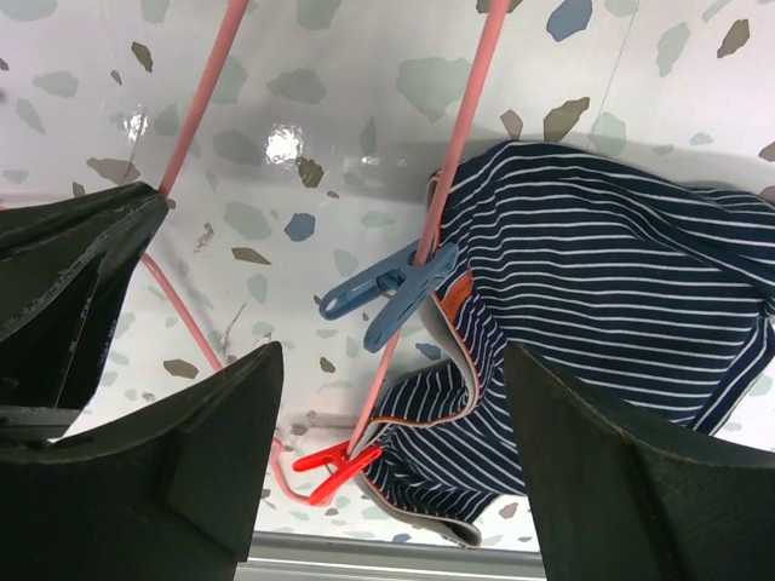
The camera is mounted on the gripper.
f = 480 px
If the image were flipped only top to bottom, which side of the underwear located at [633, 277] would the red clip located at [334, 454] be on, left or right?
=> left
If the image were displayed upside down on a monitor, which of the underwear located at [633, 277] or the red clip located at [334, 454] would a viewer see further down the screen?
=> the underwear
If you widened the canvas to add room next to the red clip located at [334, 454] on the side away from the underwear located at [633, 277], which edge would you extend, right or left?
=> left
If the screen darkens row by row starting at the bottom, which of the underwear located at [633, 277] or the red clip located at [334, 454] goes dark first?
=> the red clip
